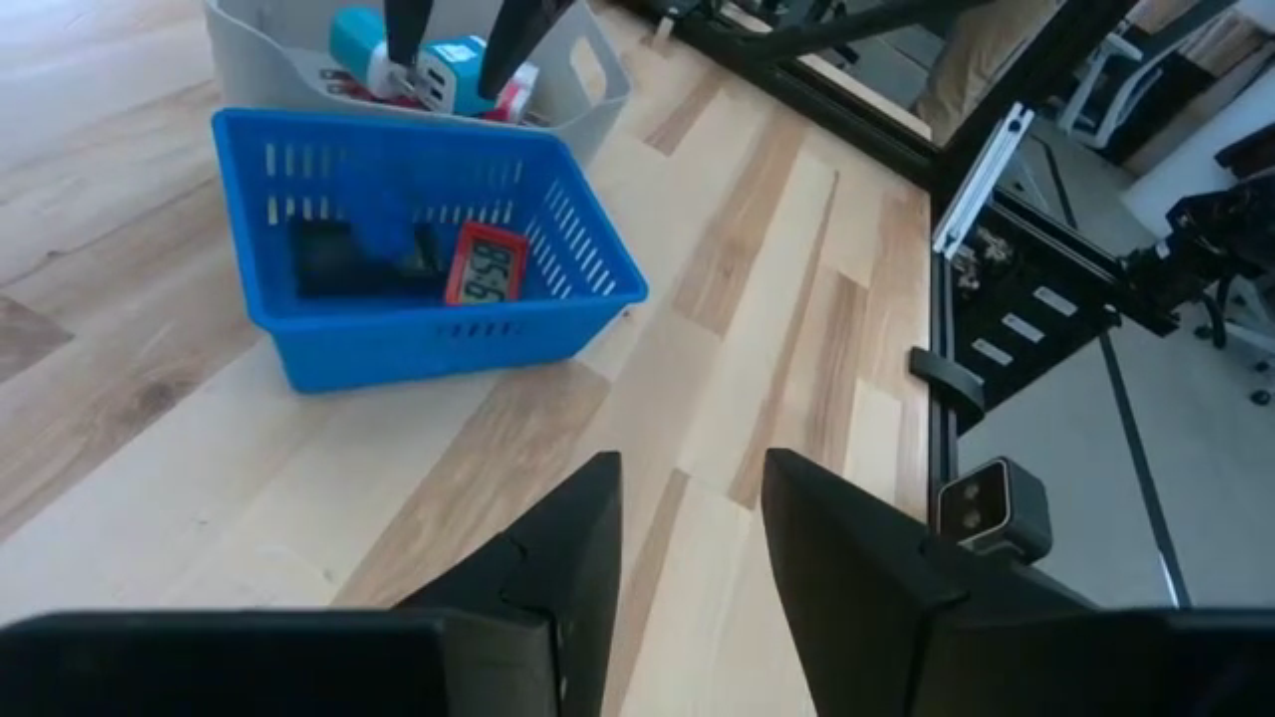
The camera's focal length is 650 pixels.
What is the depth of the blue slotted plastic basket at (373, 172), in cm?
29.8
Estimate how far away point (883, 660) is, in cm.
6.6
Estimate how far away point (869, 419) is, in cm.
38.6
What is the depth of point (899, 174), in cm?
64.7
